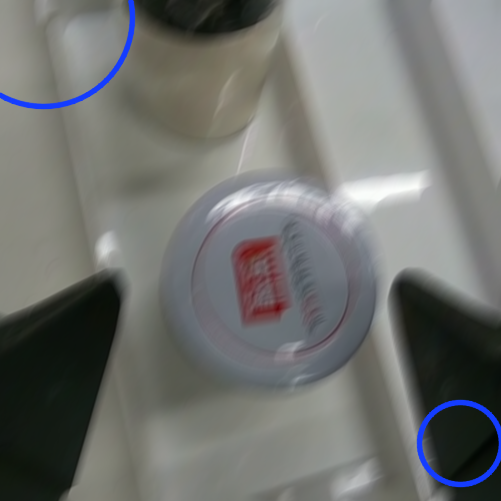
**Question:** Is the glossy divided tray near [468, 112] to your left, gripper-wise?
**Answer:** no

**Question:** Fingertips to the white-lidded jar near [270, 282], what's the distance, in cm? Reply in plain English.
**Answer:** The distance from the fingertips to the white-lidded jar near [270, 282] is 1.5cm.

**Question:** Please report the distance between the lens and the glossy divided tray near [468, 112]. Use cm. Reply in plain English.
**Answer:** The photo places the glossy divided tray near [468, 112] at a depth of 24.0cm.

